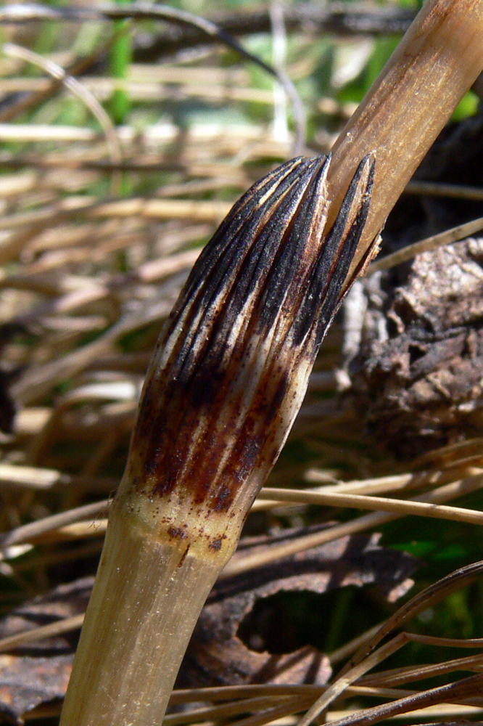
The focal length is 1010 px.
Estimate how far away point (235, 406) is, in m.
0.043
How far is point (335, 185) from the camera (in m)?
0.044
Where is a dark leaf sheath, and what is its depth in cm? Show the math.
Location: (244, 340)
Edge pixels: (166, 523), (328, 160)
Span in the image = √((328 − 166)² + (523 − 160)²) = 398 px
Physical span ≈ 1.7 cm
Distance from the camera = focal length × physical span ÷ span in the image = 1010 × 1.7 ÷ 398 = 4.3 cm
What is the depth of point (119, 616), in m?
0.043
